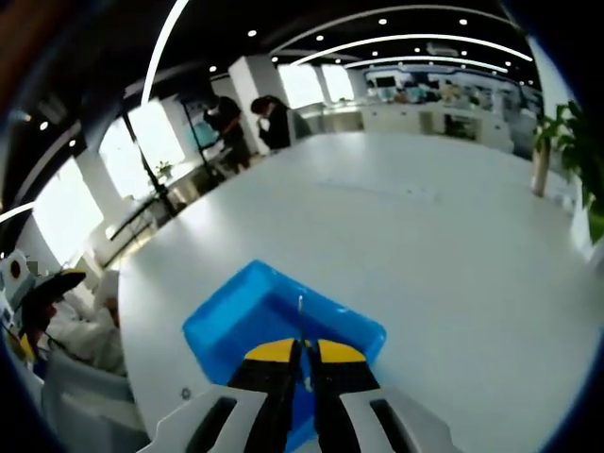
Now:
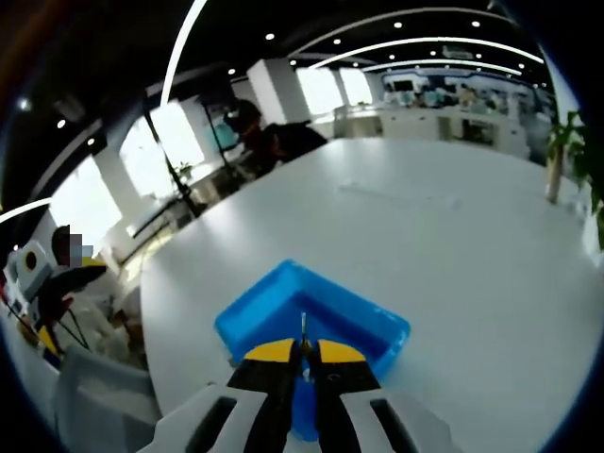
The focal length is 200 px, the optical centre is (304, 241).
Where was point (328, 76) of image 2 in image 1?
[310, 73]
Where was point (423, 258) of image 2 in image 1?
[401, 254]
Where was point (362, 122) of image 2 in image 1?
[343, 117]
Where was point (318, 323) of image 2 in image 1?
[289, 326]
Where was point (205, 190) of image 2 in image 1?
[185, 189]
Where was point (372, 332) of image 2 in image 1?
[346, 336]
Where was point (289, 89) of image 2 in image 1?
[270, 85]
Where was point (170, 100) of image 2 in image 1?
[151, 99]
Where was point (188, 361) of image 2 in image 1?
[164, 367]
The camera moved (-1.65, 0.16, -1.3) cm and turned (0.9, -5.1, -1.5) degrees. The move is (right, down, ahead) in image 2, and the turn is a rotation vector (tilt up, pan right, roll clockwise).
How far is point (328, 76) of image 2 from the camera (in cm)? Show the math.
Same point in image 1: (310, 73)
Lens distortion: too large to triangulate
Estimated depth ≈ 386.4 cm
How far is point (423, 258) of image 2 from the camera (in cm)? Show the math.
Same point in image 1: (401, 254)
Lens distortion: too large to triangulate
Estimated depth ≈ 25.0 cm
